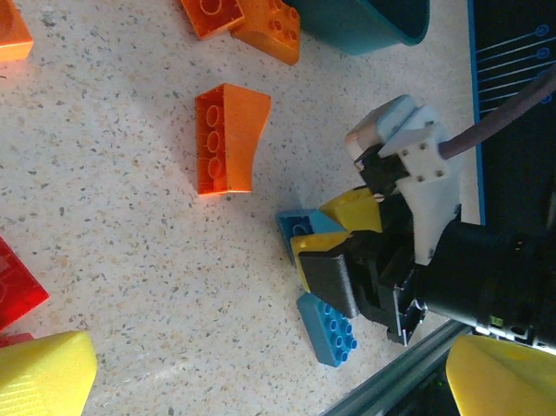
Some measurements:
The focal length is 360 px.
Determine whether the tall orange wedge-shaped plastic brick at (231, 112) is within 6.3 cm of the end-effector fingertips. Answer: No
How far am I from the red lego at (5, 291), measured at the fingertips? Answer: Close to 11.6 cm.
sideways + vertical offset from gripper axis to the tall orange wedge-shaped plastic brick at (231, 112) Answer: Move the gripper 2.4 cm left and 3.3 cm up.
